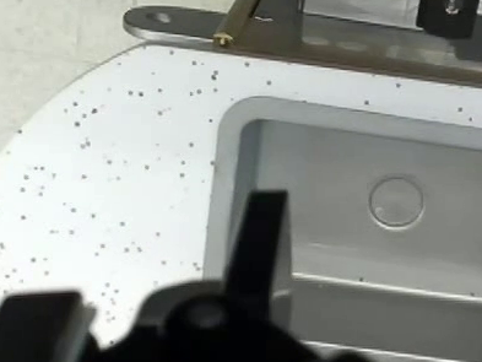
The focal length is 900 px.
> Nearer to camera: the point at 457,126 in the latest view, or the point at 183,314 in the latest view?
The point at 183,314 in the latest view.
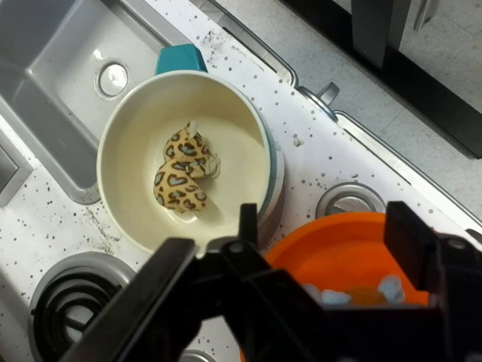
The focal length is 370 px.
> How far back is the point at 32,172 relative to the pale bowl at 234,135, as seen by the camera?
by 11.1 cm
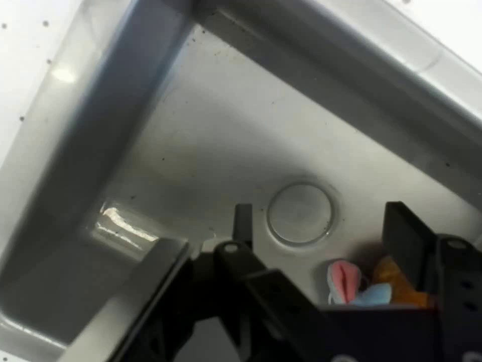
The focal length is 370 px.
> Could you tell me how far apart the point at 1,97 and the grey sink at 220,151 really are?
I'd say 11.3 cm.
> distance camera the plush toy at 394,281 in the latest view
The plush toy at 394,281 in the latest view sits about 20.0 cm away.
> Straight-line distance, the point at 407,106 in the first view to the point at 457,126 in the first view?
I get 3.5 cm.
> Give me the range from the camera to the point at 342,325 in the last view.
I'd say 8.4 cm.
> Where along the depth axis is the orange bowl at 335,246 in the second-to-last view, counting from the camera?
Looks like 26.6 cm.
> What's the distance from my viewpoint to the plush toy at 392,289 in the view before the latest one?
Roughly 25.0 cm from the viewpoint.
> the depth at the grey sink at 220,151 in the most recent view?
It's roughly 20.8 cm from the lens.
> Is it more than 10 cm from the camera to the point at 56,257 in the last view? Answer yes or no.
yes
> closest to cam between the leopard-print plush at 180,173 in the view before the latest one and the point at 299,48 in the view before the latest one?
It looks like the leopard-print plush at 180,173 in the view before the latest one is nearer.
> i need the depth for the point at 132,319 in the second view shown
Close to 9.1 cm.
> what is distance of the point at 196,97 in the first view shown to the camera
The camera is 59.5 cm from the point at 196,97 in the first view shown.
